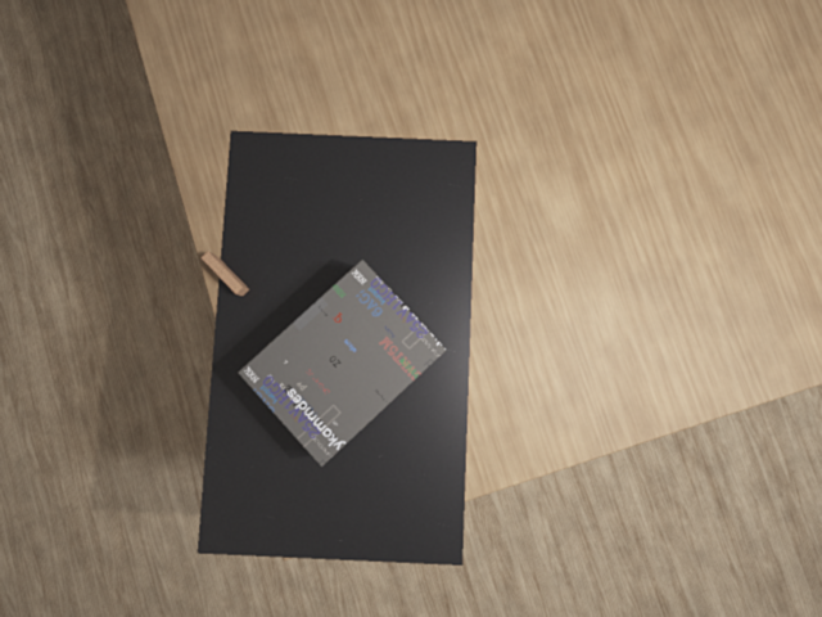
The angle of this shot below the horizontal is 85 degrees.
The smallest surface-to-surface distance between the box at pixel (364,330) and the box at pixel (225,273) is 8.4 centimetres.
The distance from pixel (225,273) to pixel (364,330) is 19.6 centimetres.
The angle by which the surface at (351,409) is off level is 0 degrees.
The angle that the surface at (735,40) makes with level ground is 0 degrees.
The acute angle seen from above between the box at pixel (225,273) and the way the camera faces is 45 degrees.
